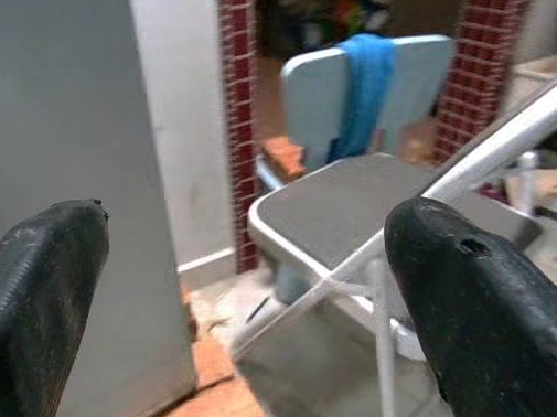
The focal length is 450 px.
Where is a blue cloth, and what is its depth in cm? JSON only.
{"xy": [370, 53], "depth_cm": 83.9}
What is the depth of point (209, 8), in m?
0.906
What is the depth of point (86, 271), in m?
0.091
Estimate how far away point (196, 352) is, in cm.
85.5
